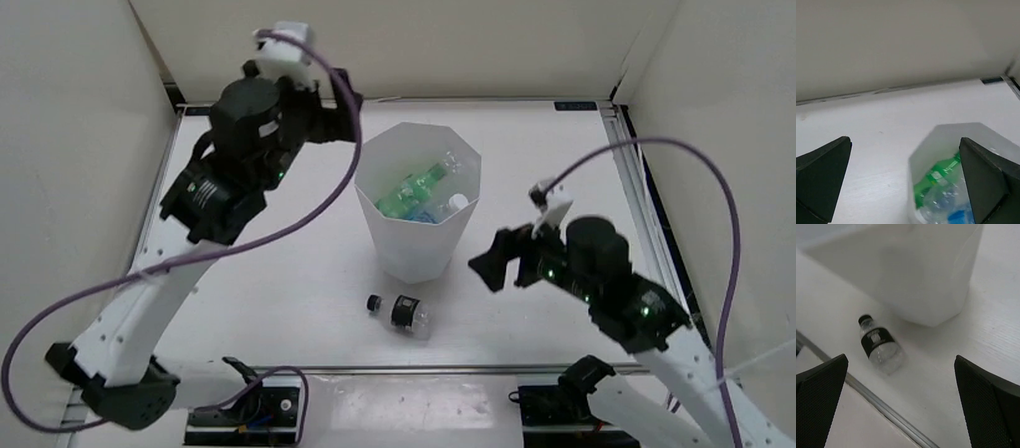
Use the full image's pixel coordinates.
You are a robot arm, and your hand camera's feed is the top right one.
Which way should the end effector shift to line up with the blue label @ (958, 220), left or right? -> Right, I think.
